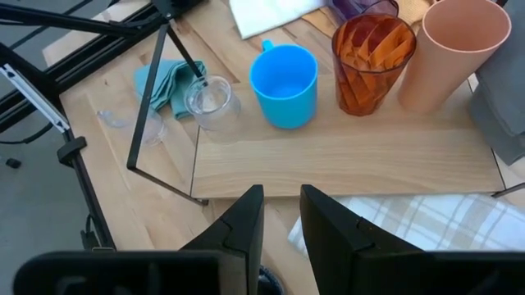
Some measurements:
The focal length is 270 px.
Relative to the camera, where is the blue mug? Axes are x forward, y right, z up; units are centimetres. (38.5, 3.2, 11.3)
